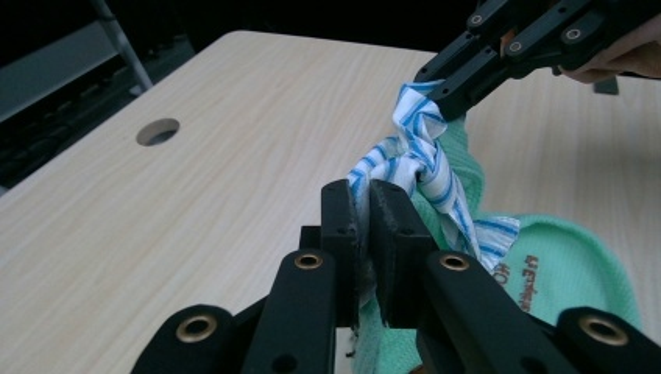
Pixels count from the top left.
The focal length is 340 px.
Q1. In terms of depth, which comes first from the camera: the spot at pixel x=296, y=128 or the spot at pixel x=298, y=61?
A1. The spot at pixel x=296, y=128.

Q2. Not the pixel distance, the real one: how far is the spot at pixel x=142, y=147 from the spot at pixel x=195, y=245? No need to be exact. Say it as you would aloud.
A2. One hundred sixty-six millimetres.

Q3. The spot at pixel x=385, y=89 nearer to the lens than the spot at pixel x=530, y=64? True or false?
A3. False.

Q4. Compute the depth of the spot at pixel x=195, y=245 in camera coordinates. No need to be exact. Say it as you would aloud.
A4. Two hundred seventy-three millimetres.

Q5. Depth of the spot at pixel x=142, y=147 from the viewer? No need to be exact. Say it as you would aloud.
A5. Three hundred seventy-one millimetres.

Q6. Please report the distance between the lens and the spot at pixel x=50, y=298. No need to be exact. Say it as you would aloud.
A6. Two hundred fifty-seven millimetres.

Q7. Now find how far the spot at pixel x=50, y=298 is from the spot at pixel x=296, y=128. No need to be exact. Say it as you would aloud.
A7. Two hundred fifty-four millimetres.

